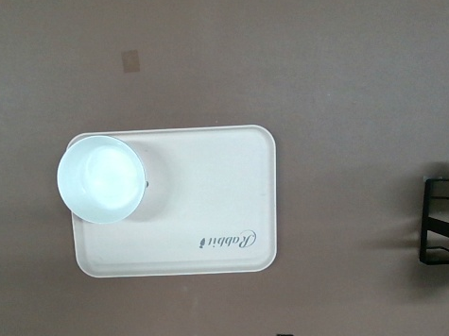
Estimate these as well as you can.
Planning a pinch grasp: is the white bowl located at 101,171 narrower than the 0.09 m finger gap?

No

